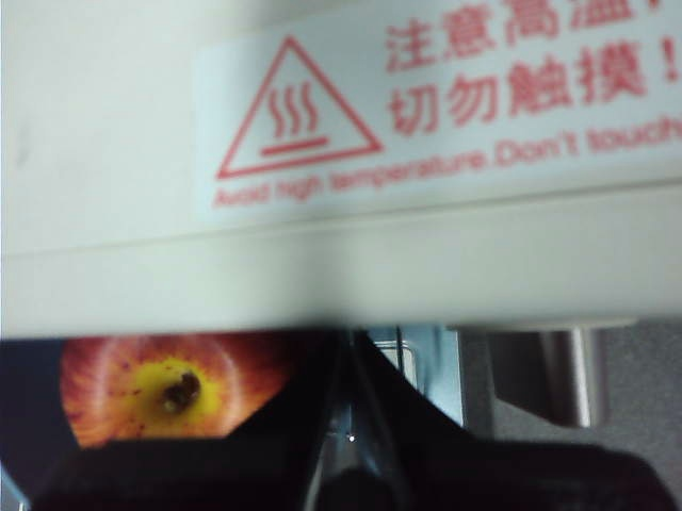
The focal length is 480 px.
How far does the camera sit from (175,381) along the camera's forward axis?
4.97 inches

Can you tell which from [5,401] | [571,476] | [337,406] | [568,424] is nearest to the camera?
[571,476]

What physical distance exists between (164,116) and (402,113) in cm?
3.4

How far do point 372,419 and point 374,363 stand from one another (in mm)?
20

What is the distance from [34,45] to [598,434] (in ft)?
0.803

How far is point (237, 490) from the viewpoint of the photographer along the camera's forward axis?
53 millimetres

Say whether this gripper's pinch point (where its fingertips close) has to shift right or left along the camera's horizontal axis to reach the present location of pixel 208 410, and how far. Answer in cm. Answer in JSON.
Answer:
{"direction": "left", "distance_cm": 3.6}

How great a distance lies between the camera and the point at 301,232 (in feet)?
0.197

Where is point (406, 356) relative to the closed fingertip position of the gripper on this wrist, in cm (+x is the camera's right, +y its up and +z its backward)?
(2.5, -1.9, -7.7)

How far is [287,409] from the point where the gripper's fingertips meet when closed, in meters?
0.047

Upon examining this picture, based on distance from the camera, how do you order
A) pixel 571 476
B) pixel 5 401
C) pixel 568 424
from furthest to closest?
pixel 5 401 > pixel 568 424 > pixel 571 476

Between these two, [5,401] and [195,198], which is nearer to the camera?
[195,198]

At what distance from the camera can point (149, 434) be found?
0.124 m

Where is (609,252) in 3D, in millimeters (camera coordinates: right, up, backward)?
(27, 0, -50)

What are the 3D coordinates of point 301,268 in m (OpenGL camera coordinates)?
(-0.006, -0.002, -0.060)

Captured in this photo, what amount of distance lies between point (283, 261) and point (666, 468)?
8.92 inches

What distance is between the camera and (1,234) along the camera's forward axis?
0.250 feet

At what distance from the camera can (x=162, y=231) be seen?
66mm

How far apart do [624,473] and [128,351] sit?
11.2cm

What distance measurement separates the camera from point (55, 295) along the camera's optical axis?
0.073 metres

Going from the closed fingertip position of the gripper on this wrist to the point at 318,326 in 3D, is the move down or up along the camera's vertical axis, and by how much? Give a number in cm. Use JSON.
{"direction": "up", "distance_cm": 1.7}

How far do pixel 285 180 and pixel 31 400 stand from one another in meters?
0.159

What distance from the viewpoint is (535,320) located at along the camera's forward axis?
0.053 m

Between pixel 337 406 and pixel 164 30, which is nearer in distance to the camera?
pixel 164 30

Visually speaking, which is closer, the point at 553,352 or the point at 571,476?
the point at 571,476

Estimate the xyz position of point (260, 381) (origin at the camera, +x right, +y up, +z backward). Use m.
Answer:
(-0.023, -0.033, -0.123)

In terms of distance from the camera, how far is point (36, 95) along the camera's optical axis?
74 mm
